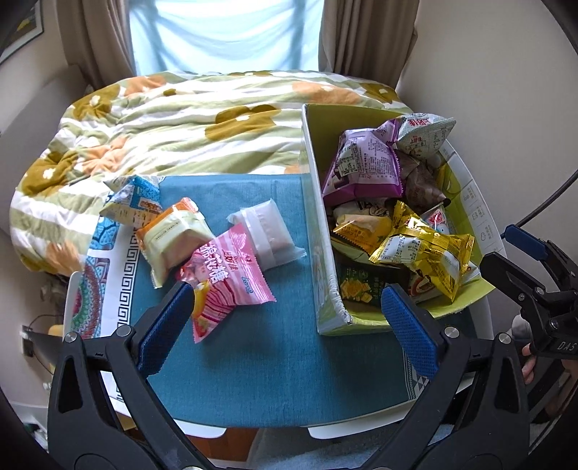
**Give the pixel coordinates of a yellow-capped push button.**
I'd need a view that shows the yellow-capped push button, and this one doesn't.

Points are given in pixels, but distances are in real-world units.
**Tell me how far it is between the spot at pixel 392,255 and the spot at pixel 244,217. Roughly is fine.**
Estimated: 21 cm.

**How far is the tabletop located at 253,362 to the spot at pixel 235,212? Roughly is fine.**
Somewhere around 22 cm.

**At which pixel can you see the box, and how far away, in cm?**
327,275, 18 cm

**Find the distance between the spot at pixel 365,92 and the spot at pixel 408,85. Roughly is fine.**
Just about 37 cm.

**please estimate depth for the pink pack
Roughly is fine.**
Around 23 cm.

